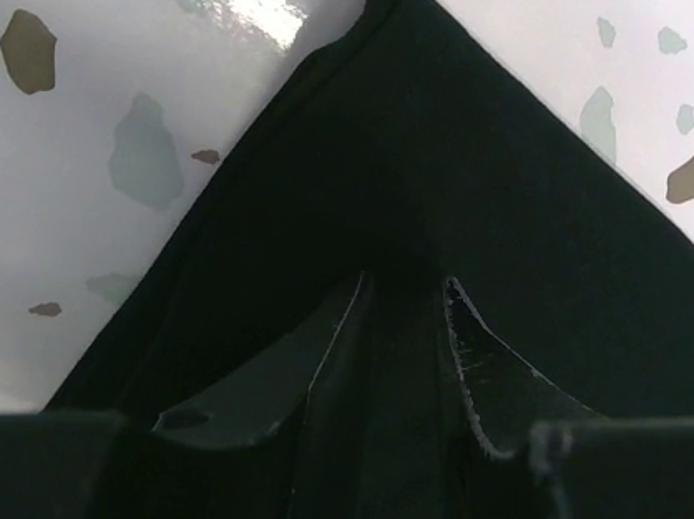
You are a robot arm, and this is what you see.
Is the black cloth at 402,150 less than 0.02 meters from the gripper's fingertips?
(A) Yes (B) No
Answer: B
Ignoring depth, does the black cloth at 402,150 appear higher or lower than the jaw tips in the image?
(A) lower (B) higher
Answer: B
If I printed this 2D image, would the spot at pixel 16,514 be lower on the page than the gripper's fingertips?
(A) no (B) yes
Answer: B
